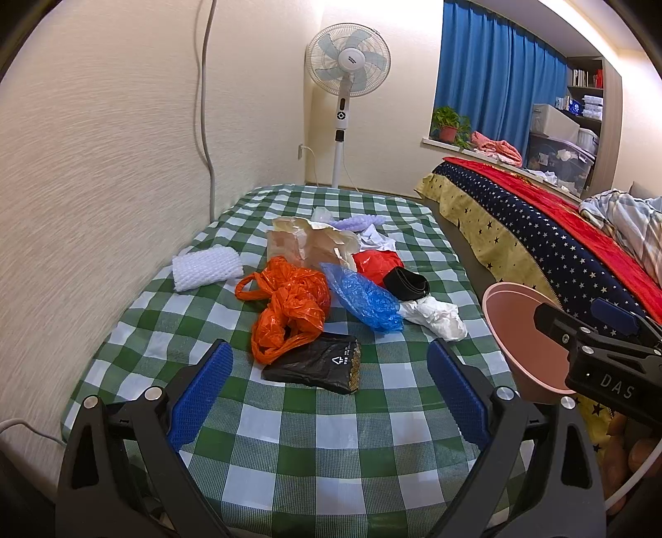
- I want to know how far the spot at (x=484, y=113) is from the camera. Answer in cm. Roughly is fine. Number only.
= 174
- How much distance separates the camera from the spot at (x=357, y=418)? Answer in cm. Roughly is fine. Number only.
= 18
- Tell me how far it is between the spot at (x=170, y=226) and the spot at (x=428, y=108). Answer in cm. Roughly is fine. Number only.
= 166
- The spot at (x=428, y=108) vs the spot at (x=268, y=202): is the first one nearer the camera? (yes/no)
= no
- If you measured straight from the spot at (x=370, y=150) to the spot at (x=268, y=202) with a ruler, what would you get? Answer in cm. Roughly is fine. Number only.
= 121
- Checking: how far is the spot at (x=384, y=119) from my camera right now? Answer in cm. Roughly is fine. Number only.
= 140
